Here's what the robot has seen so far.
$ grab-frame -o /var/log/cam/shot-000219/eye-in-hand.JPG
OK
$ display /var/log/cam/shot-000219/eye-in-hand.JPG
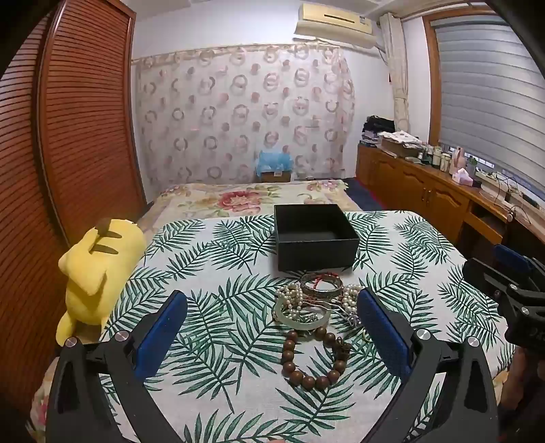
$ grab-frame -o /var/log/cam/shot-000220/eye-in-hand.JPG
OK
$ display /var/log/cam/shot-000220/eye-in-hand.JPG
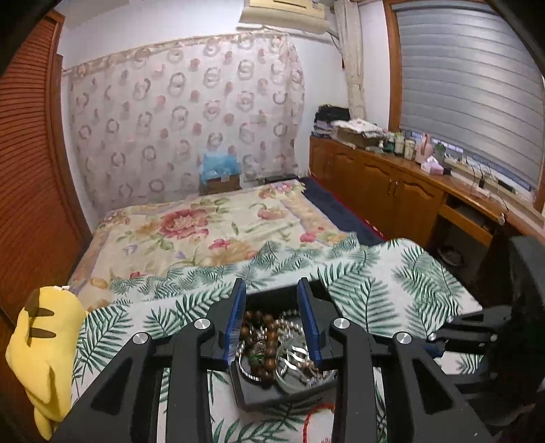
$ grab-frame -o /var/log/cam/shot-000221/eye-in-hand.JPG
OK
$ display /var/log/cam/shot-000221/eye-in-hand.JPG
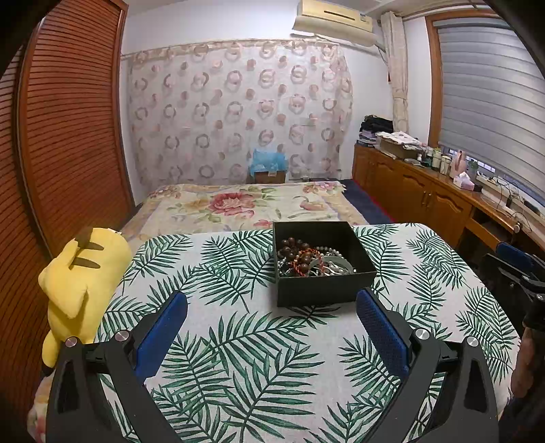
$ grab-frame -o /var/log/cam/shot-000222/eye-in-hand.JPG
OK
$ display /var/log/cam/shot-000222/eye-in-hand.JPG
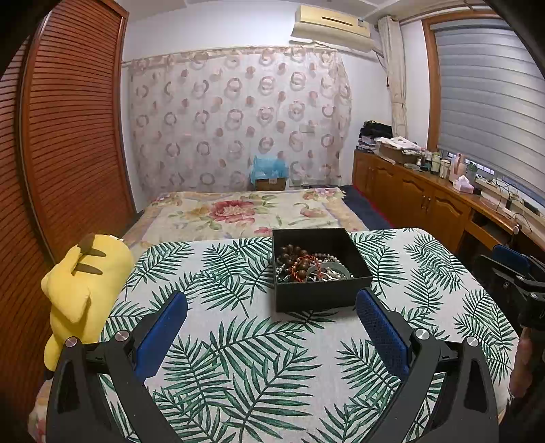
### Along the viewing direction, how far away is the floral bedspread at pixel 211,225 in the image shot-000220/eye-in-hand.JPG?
The camera is 101.6 cm from the floral bedspread at pixel 211,225 in the image shot-000220/eye-in-hand.JPG.

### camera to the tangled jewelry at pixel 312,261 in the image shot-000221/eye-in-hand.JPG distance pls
About 30.5 cm.

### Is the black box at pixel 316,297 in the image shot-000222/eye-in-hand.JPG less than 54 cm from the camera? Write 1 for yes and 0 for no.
1

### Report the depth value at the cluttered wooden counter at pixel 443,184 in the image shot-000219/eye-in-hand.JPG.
It's 106.8 cm away.

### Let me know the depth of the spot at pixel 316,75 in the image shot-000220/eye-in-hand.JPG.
About 170.4 cm.

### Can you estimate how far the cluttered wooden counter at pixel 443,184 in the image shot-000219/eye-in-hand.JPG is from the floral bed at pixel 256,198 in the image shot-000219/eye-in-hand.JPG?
roughly 131.8 cm

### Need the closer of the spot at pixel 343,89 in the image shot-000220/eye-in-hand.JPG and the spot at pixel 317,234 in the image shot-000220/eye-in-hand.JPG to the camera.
The nearer one is the spot at pixel 317,234 in the image shot-000220/eye-in-hand.JPG.

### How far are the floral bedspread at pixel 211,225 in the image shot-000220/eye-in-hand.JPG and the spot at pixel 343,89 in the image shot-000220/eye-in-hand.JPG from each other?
roughly 206.1 cm

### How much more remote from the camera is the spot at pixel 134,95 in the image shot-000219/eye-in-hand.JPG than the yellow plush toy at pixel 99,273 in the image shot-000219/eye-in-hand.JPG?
The spot at pixel 134,95 in the image shot-000219/eye-in-hand.JPG sits 107.6 cm further back.

